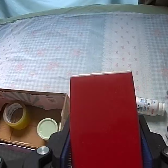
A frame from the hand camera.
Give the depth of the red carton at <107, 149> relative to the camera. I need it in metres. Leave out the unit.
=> 0.085
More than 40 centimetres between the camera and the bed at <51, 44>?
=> yes
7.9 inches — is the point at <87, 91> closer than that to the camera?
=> yes
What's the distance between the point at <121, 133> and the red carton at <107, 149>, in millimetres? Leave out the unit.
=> 12
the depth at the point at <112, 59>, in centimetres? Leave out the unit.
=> 61.5
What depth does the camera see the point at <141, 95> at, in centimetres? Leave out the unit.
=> 51.5
